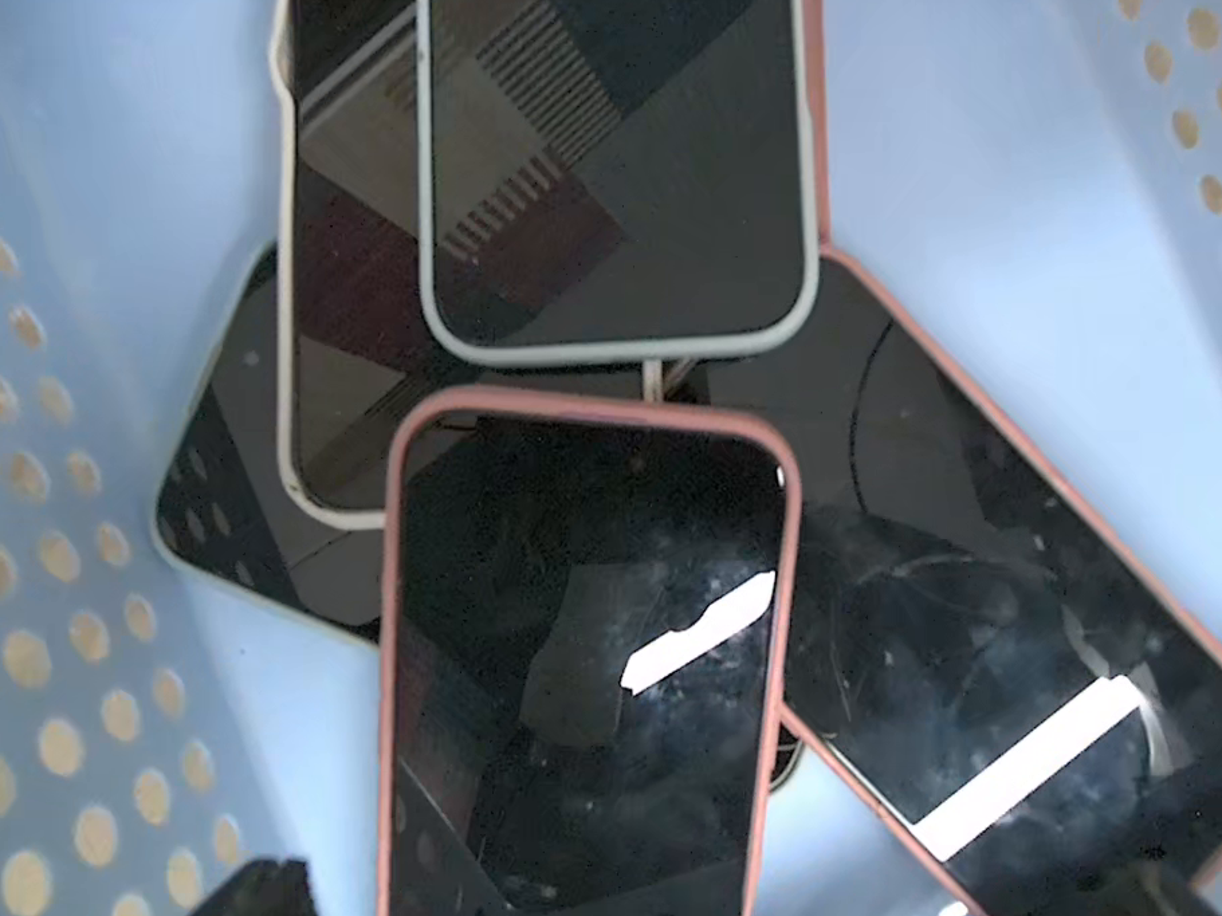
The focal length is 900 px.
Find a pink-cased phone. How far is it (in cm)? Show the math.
Pixel: (472, 401)
Endpoints: (380, 759), (768, 793)
Apparent span = √((768 - 380)² + (793 - 759)²) = 389 px
Actual span ≈ 7.3 cm
Depth = focal length · actual span / apparent span = 900 · 7.3 / 389 = 16.9 cm
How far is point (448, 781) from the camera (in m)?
0.17
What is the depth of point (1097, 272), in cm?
20.7
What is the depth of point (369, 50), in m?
0.18
